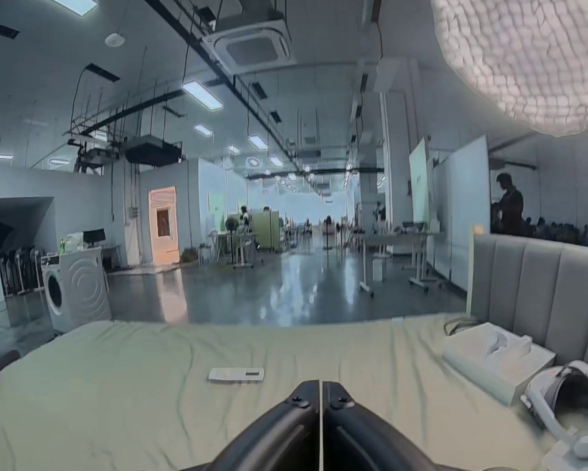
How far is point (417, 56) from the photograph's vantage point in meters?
4.932

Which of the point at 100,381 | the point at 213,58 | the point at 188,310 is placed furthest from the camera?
the point at 213,58

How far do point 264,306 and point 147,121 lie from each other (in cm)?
661.3

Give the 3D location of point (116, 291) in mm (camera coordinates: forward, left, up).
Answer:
(4204, 3428, -936)

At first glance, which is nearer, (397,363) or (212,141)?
(397,363)

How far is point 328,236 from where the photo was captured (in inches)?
267.38

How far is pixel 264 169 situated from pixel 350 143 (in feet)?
8.716

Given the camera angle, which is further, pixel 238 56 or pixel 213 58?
pixel 213 58

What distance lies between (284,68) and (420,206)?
4.782 metres

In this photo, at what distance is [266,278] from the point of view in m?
4.554

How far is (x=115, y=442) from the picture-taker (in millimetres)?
352

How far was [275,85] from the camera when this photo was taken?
21.261ft

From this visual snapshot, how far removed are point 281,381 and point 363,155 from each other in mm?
7360

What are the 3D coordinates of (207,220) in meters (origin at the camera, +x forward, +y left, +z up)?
(7.242, 2.466, 0.460)

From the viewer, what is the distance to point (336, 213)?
7.119 meters

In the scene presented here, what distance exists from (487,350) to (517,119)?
0.976 metres

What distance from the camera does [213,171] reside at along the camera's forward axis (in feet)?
24.531

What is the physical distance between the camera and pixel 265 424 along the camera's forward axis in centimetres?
6.5

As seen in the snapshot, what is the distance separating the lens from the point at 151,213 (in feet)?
23.607

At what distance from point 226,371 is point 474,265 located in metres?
1.029

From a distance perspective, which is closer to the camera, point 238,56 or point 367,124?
point 238,56

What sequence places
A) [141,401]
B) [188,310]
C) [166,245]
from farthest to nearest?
[166,245] > [188,310] > [141,401]

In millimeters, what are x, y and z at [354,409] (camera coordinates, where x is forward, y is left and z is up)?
(71, -19, -57)
